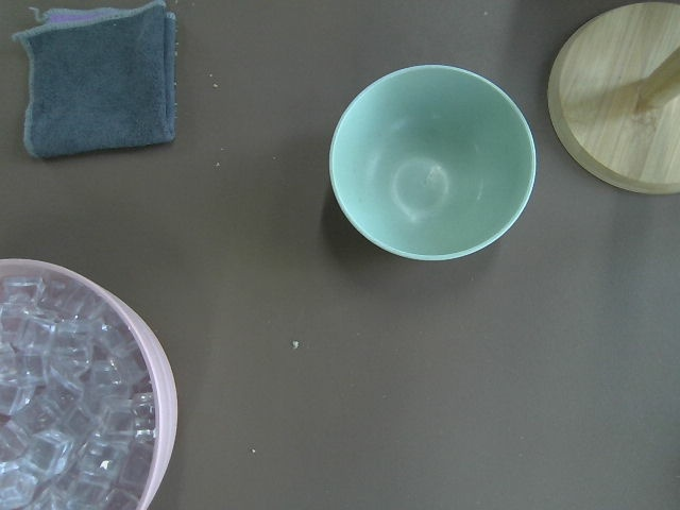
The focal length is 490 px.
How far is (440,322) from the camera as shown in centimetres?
36.4

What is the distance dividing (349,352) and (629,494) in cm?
21.5

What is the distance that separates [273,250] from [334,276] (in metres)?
0.052

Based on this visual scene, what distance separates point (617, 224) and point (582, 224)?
2.5cm

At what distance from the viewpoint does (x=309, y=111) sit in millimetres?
399

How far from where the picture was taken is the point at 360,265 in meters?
0.375

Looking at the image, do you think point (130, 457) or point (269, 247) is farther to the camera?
point (269, 247)

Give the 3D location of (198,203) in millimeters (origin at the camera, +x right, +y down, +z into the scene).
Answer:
(-115, -40, 394)

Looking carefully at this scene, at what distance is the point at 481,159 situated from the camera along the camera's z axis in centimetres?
35.5

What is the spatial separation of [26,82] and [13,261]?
0.213 metres

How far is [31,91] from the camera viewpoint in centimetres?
41.3

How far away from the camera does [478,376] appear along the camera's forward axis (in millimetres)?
355

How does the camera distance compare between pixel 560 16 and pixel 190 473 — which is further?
pixel 560 16

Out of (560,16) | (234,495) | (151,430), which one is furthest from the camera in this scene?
(560,16)

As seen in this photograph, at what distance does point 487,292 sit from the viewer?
0.364m

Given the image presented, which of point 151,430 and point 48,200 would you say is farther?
point 48,200

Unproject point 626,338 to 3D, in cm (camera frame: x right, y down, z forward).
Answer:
(20.4, 6.1, 35.1)

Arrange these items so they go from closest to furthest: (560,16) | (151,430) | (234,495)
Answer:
(151,430), (234,495), (560,16)

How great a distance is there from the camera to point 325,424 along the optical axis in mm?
359

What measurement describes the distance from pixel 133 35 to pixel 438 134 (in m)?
0.268

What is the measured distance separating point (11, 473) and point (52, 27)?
1.153 feet

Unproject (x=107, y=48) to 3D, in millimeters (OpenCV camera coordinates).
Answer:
(-197, -173, 414)

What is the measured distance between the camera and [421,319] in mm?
365
